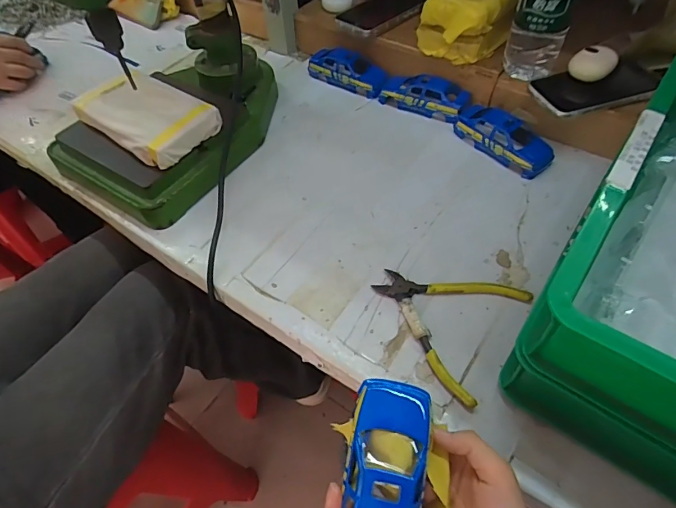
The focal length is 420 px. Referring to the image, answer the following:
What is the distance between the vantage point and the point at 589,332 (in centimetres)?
23.9

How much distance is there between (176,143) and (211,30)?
0.616ft

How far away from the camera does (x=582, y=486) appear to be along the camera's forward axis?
12.92 inches

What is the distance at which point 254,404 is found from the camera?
3.510ft

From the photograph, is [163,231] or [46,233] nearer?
[163,231]

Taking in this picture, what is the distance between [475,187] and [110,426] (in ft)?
1.735

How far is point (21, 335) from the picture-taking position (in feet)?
1.817

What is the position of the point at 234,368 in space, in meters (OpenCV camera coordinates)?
(-0.162, 0.180, 0.663)

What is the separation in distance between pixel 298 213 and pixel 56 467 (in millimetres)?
388

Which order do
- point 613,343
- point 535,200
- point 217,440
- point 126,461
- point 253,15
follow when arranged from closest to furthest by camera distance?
point 613,343 → point 535,200 → point 126,461 → point 253,15 → point 217,440

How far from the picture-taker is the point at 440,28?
22.01 inches

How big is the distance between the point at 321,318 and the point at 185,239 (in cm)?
19.6

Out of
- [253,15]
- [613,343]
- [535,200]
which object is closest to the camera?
[613,343]

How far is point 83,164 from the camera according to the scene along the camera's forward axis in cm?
52.8

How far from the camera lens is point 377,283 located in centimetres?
43.8

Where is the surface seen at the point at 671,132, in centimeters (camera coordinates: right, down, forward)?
(32.9, -12.0, 41.8)

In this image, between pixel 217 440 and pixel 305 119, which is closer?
pixel 305 119

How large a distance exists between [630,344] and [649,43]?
1.607ft

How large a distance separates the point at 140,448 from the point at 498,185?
1.926 feet

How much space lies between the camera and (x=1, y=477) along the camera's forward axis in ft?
1.447

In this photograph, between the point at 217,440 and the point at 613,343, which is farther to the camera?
the point at 217,440

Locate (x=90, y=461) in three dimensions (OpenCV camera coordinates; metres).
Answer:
(-0.290, 0.242, 0.495)

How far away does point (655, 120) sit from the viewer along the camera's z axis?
1.104 feet
